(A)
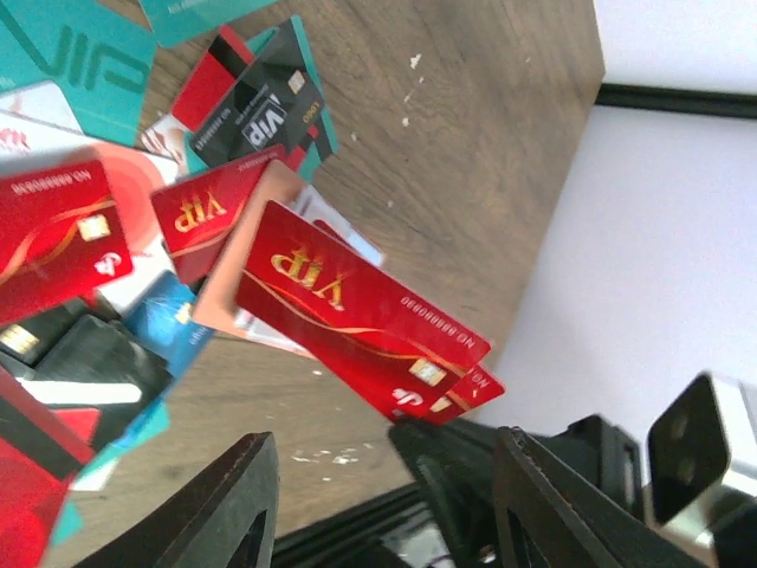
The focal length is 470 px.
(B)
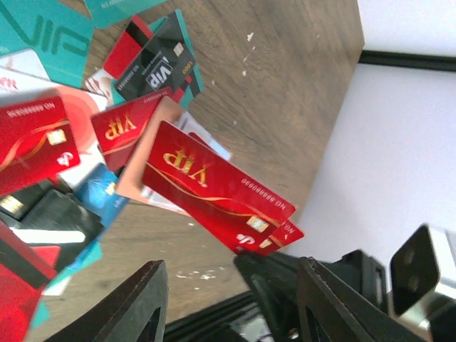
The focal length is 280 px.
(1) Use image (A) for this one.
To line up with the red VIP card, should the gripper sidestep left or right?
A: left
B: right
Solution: A
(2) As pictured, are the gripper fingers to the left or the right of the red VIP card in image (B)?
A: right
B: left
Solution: A
